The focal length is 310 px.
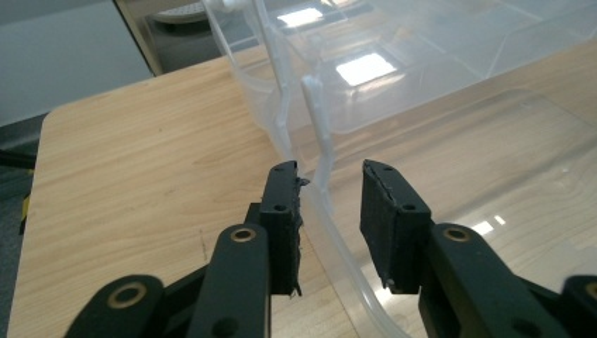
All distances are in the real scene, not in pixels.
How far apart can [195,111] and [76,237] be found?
176 mm

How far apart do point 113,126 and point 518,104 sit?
0.461 metres

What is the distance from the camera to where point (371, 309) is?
207 mm

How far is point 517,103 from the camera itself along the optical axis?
332 millimetres

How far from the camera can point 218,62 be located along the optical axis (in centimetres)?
42.6

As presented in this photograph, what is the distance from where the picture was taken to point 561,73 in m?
0.359

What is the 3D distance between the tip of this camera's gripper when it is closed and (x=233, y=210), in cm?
17.9

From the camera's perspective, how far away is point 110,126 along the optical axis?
0.360 metres

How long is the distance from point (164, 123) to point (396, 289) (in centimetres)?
34.2

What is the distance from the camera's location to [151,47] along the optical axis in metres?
1.444

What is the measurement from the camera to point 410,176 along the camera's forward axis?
283mm

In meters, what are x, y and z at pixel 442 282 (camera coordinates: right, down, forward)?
(0.030, 0.024, 0.063)

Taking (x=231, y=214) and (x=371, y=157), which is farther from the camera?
(x=371, y=157)

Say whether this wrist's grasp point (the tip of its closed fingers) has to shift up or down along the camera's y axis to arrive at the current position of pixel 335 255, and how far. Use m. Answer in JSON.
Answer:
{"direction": "down", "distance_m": 0.061}

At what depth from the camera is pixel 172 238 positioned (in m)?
0.263

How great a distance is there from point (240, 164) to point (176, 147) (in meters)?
0.078

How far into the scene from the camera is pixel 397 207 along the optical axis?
0.077 metres

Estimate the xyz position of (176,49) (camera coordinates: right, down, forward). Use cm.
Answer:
(-65.6, -63.4, 163.1)

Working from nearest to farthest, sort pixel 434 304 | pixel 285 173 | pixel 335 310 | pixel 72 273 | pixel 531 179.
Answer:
1. pixel 434 304
2. pixel 285 173
3. pixel 335 310
4. pixel 72 273
5. pixel 531 179

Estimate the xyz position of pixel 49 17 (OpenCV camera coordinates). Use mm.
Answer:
(-855, -517, 1042)

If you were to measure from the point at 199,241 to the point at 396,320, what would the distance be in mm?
165

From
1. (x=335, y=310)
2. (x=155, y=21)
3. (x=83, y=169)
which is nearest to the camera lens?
(x=335, y=310)

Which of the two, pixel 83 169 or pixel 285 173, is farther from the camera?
pixel 83 169

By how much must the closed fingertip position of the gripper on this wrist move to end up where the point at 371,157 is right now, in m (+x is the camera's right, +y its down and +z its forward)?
(0.061, -0.019, 0.188)

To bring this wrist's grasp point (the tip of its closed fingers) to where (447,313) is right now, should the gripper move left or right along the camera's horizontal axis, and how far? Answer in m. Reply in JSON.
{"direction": "right", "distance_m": 0.023}

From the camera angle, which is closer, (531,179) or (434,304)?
(434,304)

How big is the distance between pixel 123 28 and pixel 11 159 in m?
0.602
